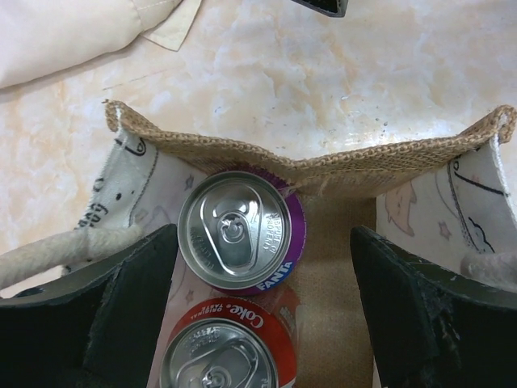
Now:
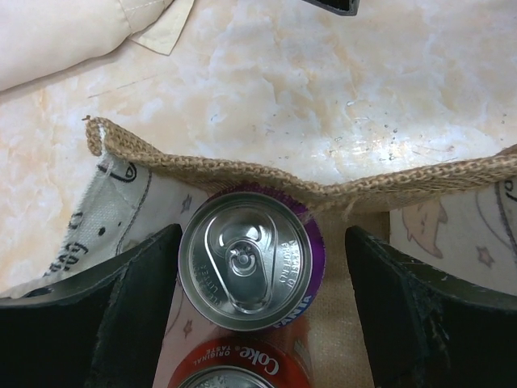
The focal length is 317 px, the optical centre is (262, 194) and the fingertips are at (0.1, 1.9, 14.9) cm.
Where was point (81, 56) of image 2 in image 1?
[97, 51]
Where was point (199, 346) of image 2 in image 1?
[197, 305]
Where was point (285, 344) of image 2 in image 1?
[271, 307]
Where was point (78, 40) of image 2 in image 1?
[94, 36]
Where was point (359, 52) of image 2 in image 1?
[354, 49]
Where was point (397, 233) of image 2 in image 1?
[380, 217]
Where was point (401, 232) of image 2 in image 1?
[383, 216]
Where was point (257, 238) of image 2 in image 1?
[245, 211]
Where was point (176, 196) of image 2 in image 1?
[180, 174]
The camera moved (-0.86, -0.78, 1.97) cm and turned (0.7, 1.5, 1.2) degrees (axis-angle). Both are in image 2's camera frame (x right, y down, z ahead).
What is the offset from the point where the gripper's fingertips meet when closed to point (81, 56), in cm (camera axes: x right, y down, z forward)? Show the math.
Same point in image 1: (97, 51)
Lens distortion: small
Corrected for the turn = (97, 51) rotated by (-0.7, -1.5, -1.2) degrees = (84, 57)
Parallax in x = 84 - 81 = 3 px, too small to triangulate
Depth by eye ≈ 26.6 cm
Right of the camera ≈ -15.4 cm
Down from the camera ≈ -11.7 cm
Offset = (right, down, depth) - fingertips = (-15.4, -11.7, 26.6) - (0.1, 1.9, 14.9) = (-15.5, -13.6, 11.7) cm
Between the fingers? no
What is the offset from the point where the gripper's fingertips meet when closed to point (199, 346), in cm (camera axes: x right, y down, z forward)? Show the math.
Same point in image 1: (197, 305)
Lens distortion: small
Corrected for the turn = (197, 305) rotated by (-0.7, -1.5, -1.2) degrees = (190, 311)
Parallax in y = 311 - 346 = -35 px
Pixels from centre = 311 - 194 = 117 px
Depth = (focal length * move down - pixels from centre * move ahead) / parallax = (317 * (-0.78) - 117 * 1.97) / (-35) = (-247.26 - 230.49) / (-35) = -477.75 / (-35) = 13.7 cm
Right of the camera = (x - centre x) * depth / focal length = (199 - 262) * 13.7 / 317 = -2.7 cm
Down from the camera = (y - centre y) * depth / focal length = (346 - 194) * 13.7 / 317 = 6.6 cm
Offset = (right, down, depth) - fingertips = (-2.7, 6.6, 13.7) - (0.1, 1.9, 14.9) = (-2.8, 4.7, -1.2) cm
Between the fingers? no
